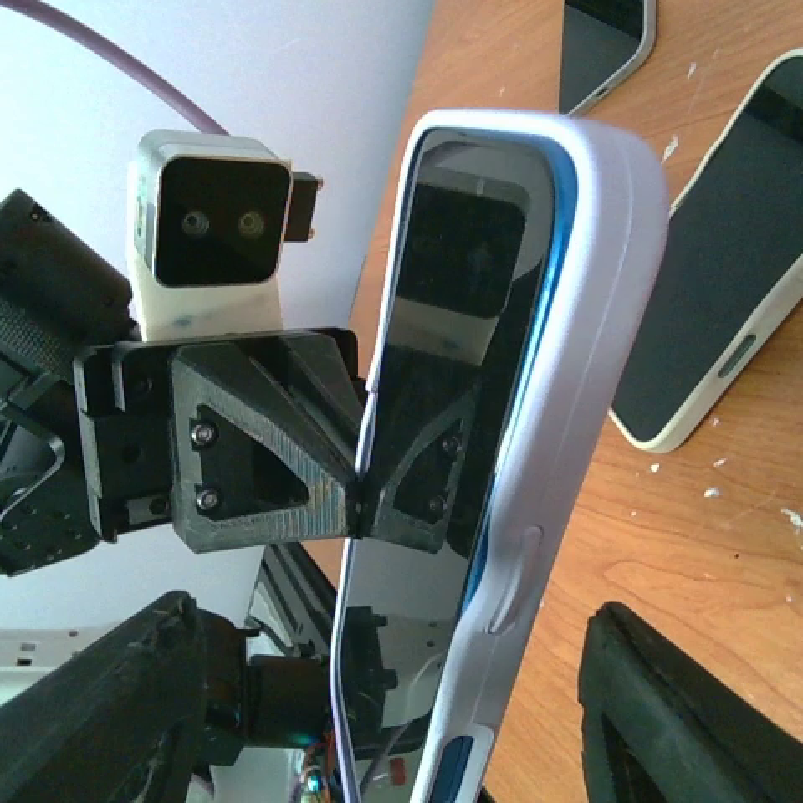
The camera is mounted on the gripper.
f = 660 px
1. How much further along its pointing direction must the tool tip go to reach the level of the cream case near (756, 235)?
16.9cm
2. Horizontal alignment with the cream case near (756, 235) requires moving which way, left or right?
right
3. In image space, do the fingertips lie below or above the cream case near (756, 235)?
below
